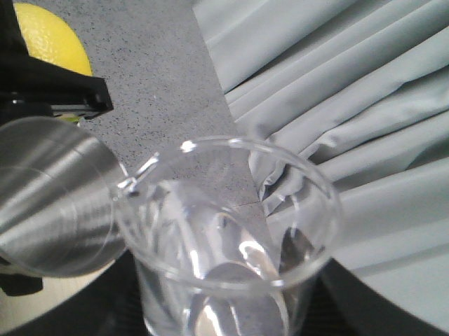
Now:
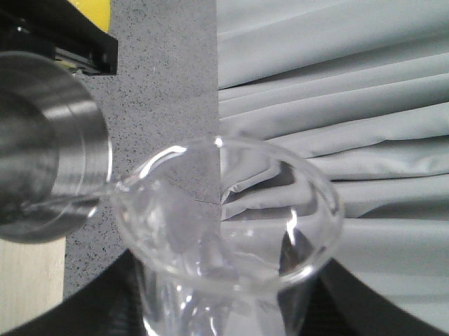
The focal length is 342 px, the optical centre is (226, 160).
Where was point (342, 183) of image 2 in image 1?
[377, 141]
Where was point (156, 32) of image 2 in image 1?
[146, 62]
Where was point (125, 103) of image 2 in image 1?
[138, 138]
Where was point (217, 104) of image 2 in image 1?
[227, 108]
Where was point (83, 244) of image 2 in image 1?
hidden
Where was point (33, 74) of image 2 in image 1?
moved
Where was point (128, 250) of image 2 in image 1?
on the gripper
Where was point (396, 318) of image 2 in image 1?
on the gripper
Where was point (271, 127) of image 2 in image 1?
[286, 111]
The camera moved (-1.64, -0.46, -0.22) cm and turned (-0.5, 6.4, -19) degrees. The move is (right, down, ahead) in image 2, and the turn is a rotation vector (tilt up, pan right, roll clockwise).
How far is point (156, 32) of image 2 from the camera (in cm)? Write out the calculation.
Match in image 1: (146, 62)
Lens distortion: small
Without the rotation = (146, 62) rotated by (0.5, -6.4, 19) degrees = (143, 28)
Shift in x = 143 - 156 = -13 px
Pixels from centre = 143 - 226 = -83 px
Depth = (focal length * move right - pixels from centre * move ahead) / shift = (342 * (-1.64) - (-83) * (-0.22)) / (-13) = (-560.88 - 18.26) / (-13) = -579.14 / (-13) = 44.5 cm
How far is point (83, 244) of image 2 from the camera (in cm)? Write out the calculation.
Match in image 1: hidden, so can't triangulate
Estimated depth ~ 29.3 cm
